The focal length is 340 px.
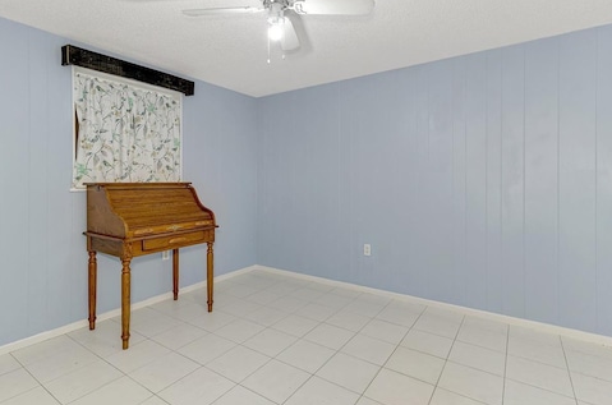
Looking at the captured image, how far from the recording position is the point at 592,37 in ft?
7.65

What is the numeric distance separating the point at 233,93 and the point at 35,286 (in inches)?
103

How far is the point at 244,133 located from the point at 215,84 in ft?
2.20

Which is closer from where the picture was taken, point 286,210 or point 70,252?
point 70,252

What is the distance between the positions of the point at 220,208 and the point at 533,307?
299 cm

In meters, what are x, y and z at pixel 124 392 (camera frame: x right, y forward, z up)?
(-0.98, 1.88, -1.02)

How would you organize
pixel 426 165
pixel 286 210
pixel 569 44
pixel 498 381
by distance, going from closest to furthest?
pixel 498 381 → pixel 569 44 → pixel 426 165 → pixel 286 210

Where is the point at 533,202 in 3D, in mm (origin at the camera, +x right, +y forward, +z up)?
(1719, 2624, 11)

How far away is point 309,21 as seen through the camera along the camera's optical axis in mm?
2169

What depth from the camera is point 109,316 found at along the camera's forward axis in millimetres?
2812

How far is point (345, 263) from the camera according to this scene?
3.62 m

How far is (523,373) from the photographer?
2110 millimetres

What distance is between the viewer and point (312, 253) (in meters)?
3.85

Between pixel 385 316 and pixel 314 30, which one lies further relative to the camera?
pixel 385 316

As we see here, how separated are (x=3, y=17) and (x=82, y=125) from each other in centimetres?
80

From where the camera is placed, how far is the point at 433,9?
2030 millimetres

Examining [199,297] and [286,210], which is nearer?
[199,297]

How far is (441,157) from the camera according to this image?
2991 mm

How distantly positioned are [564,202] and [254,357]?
2.43 meters

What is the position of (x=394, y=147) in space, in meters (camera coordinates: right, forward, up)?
(0.84, 3.23, 0.54)

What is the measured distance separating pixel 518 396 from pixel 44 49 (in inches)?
144

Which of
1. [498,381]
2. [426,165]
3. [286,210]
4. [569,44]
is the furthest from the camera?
[286,210]

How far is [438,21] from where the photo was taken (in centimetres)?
218
